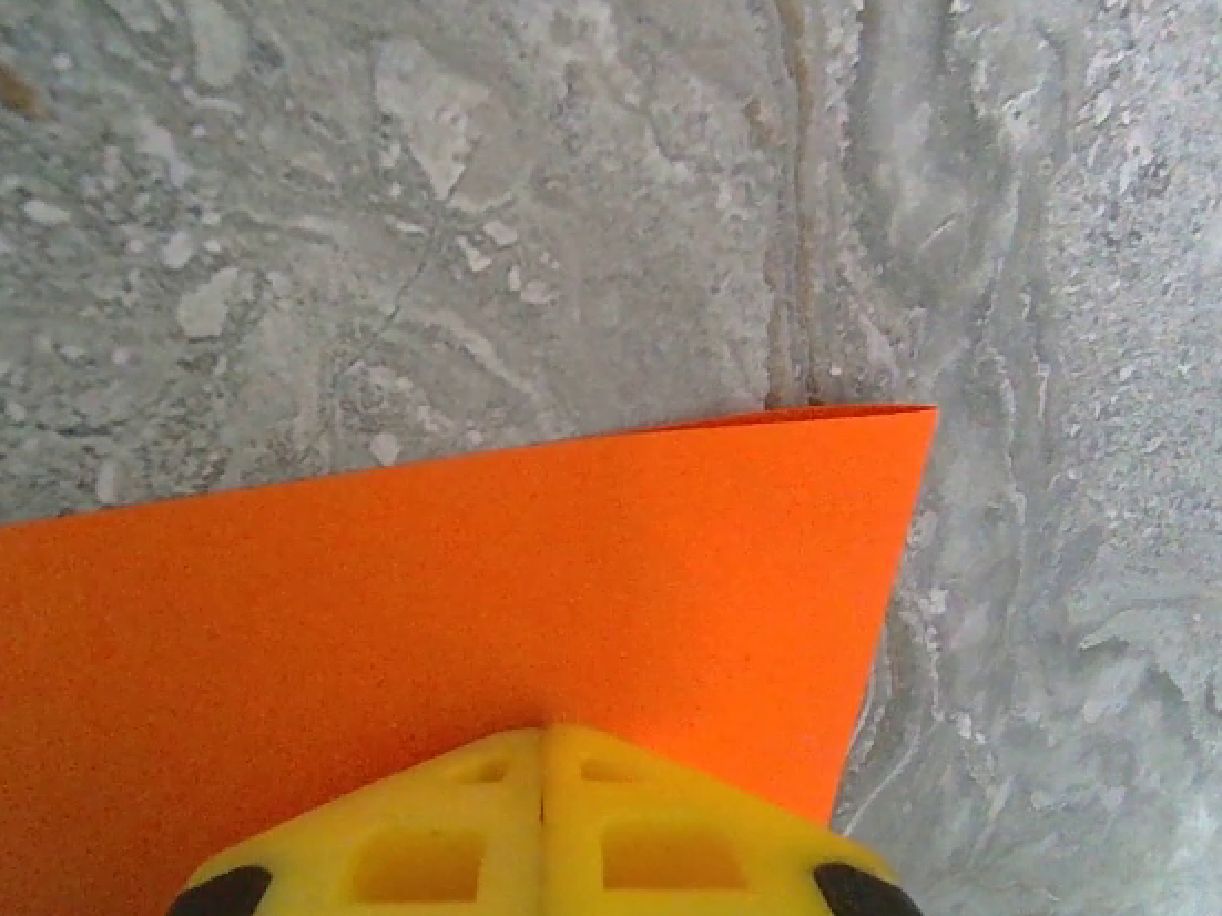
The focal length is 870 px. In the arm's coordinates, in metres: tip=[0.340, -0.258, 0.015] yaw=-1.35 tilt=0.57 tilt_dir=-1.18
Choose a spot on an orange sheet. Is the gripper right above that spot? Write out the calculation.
Orange sheet: pixel (165, 675)
Spot straight below the gripper: (531, 772)
Gap right in the image ≈ -0.034 m
Gap up in the image ≈ 0.026 m
Image right, in the arm's axes = (cos(yaw), sin(yaw)) = (cos(-1.35), sin(-1.35)) = (0.219, -0.976)
Image up, in the arm's axes = (-sin(yaw), cos(yaw)) = (0.976, 0.219)
Move = gap right × image right + gap up × image up = -0.034 × (0.219, -0.976) + 0.026 × (0.976, 0.219) = (0.018, 0.039) m
Goal = tip + move = (0.340, -0.258) + (0.018, 0.039) = (0.358, -0.219) m
Distance to move = √(0.018² + 0.039²) = 0.043 m
Lined up (within 0.02 m)? 0.043 ≥ 0.02, so no
